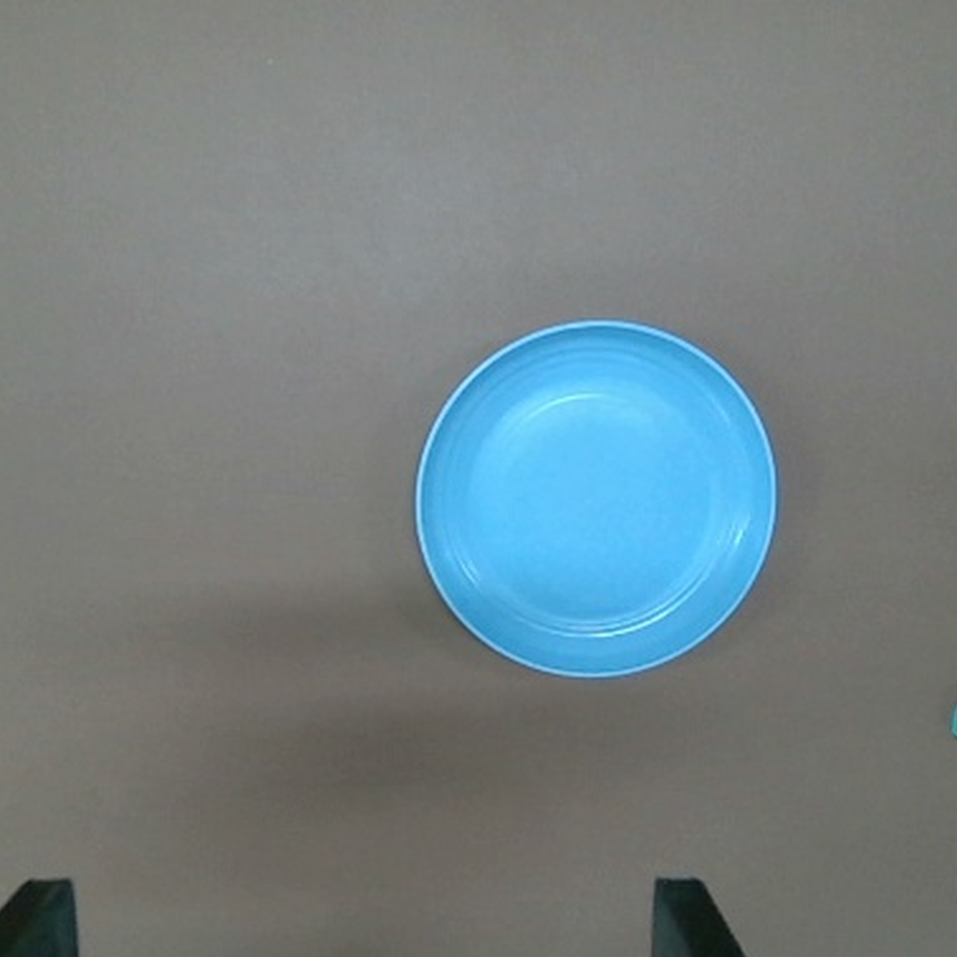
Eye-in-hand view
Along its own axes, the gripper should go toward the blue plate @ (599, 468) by 105 mm to the right and 63 mm up.
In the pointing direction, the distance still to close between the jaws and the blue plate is 394 mm.
